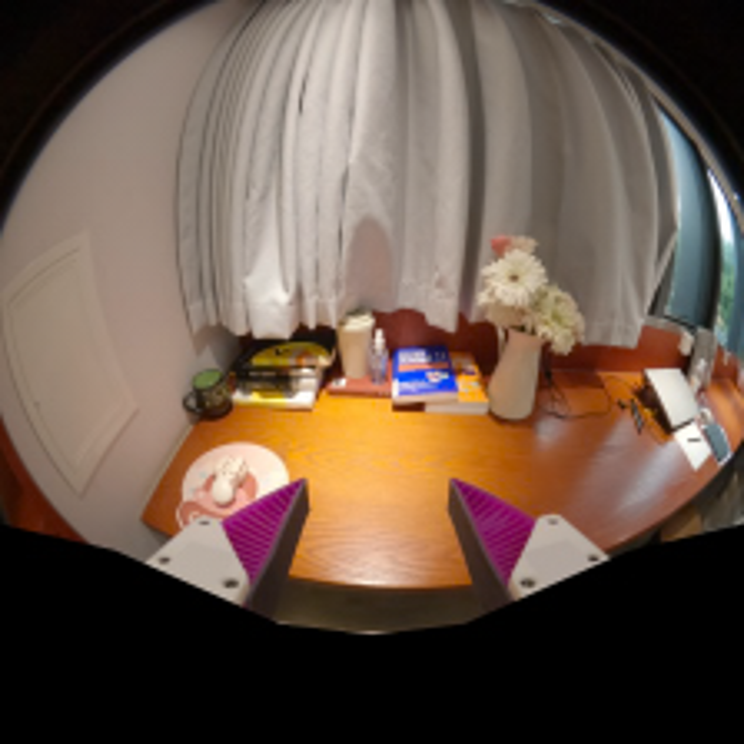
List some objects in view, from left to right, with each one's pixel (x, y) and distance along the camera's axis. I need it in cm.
1. dark green mug: [210, 393], 58.8 cm
2. white ceramic figurine: [230, 473], 46.6 cm
3. pink plate: [267, 476], 49.9 cm
4. beige tumbler: [353, 337], 65.5 cm
5. clear spray bottle: [380, 363], 67.3 cm
6. blue book: [426, 373], 68.3 cm
7. orange book: [469, 383], 67.4 cm
8. white vase: [513, 383], 58.4 cm
9. white flower: [516, 277], 44.6 cm
10. white flower: [553, 313], 44.5 cm
11. black cable: [556, 393], 68.9 cm

